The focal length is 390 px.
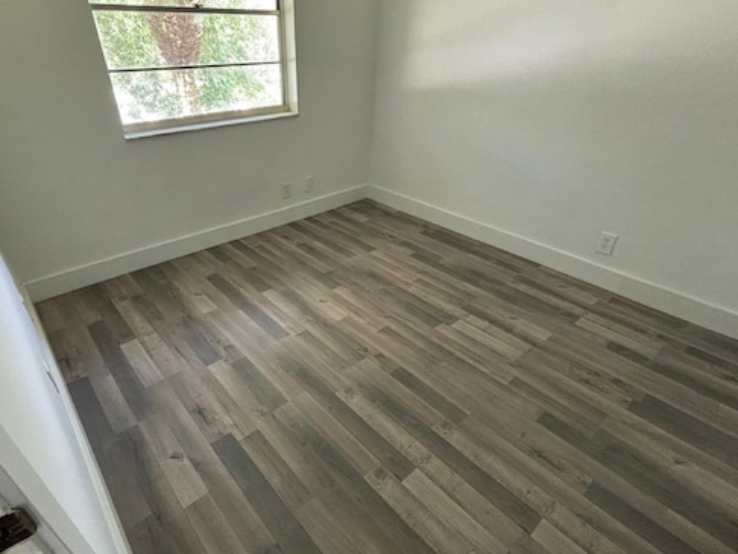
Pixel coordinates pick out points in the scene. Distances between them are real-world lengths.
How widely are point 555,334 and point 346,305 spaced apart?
107 cm

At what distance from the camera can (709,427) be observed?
5.28ft

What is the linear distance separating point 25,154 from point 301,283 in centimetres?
155

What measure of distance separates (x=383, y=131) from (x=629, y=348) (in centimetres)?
231

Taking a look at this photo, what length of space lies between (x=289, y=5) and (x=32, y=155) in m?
1.75

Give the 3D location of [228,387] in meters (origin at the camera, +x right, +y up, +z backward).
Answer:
(-0.61, -0.48, -1.56)

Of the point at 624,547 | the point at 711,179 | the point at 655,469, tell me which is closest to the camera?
the point at 624,547

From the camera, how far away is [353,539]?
1.10m

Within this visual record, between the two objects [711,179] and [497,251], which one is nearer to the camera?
[711,179]

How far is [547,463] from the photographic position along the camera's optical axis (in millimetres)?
1393

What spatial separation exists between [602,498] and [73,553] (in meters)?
1.48

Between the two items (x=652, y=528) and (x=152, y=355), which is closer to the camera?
(x=652, y=528)

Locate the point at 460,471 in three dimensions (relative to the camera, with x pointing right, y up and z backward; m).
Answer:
(0.30, -0.67, -1.33)

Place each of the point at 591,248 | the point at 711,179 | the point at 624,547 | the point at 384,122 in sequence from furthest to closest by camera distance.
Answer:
the point at 384,122, the point at 591,248, the point at 711,179, the point at 624,547

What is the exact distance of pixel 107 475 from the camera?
118 cm

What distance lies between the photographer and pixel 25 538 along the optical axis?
281mm

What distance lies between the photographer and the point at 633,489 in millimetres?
1347

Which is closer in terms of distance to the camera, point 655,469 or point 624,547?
point 624,547

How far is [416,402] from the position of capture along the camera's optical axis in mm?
1582

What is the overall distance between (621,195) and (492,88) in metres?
1.00

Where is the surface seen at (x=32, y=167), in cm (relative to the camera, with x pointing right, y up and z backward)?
(-171, 55, -180)

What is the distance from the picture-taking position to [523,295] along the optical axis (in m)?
2.37

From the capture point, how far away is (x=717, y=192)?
2.02 m
